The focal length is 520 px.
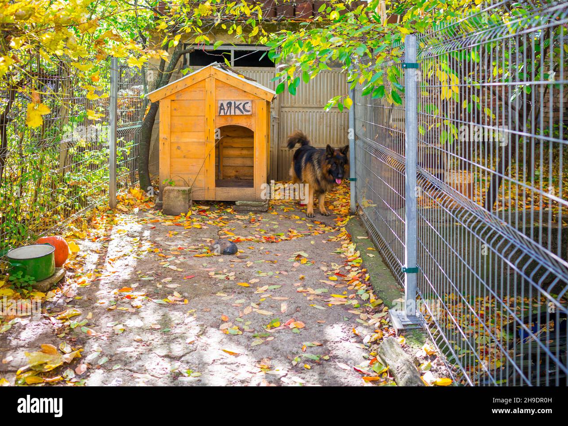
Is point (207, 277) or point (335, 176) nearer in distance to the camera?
point (207, 277)

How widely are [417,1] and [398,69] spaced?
1.24m

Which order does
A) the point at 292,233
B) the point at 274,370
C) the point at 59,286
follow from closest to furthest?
the point at 274,370
the point at 59,286
the point at 292,233

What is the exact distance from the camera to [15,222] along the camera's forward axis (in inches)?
194

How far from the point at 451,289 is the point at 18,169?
4010 mm

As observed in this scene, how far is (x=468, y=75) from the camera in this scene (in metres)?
2.81

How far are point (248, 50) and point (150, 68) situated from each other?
1.92 meters

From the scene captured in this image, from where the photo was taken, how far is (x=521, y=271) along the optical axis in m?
2.10

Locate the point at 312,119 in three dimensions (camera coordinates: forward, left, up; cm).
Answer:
(1011, -55, 182)

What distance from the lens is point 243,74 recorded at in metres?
9.92

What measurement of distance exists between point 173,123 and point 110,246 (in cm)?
250

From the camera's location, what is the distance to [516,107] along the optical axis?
216 centimetres

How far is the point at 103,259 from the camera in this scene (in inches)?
215

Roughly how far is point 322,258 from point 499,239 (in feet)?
11.2

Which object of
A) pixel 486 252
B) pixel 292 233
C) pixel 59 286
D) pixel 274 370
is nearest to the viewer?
pixel 486 252

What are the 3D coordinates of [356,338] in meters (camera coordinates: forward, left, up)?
(3.82, -0.53, -0.92)

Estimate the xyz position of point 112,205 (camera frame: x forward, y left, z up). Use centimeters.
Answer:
(745, 245, 11)

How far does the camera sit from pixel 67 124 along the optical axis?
5800 mm

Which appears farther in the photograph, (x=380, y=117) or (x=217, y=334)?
(x=380, y=117)

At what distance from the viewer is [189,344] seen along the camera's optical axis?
3.66 m

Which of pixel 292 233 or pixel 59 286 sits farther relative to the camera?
pixel 292 233

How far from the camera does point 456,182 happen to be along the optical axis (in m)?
2.98

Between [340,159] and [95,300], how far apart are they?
14.4 feet
